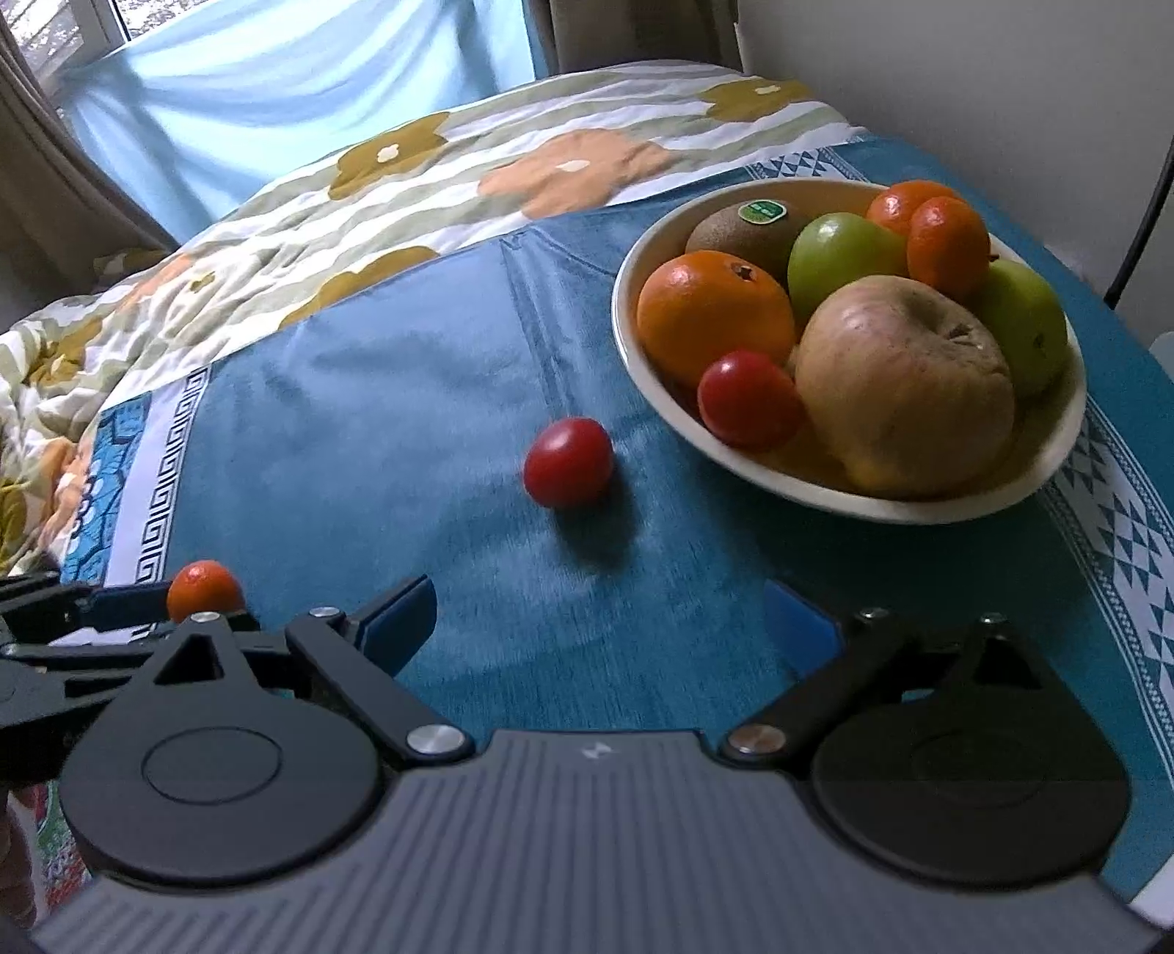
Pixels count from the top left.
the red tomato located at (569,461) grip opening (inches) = 1.2
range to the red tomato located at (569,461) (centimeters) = 18.2
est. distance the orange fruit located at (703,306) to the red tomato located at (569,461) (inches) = 2.7
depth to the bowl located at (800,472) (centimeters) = 15.5
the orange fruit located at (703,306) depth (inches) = 6.9
